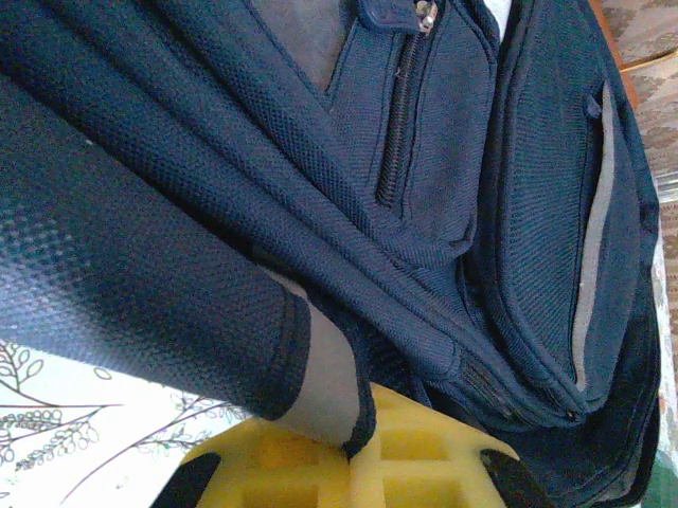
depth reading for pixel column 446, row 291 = 5.2 inches.
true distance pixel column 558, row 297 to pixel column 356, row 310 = 5.0 inches.
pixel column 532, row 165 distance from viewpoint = 6.9 inches.
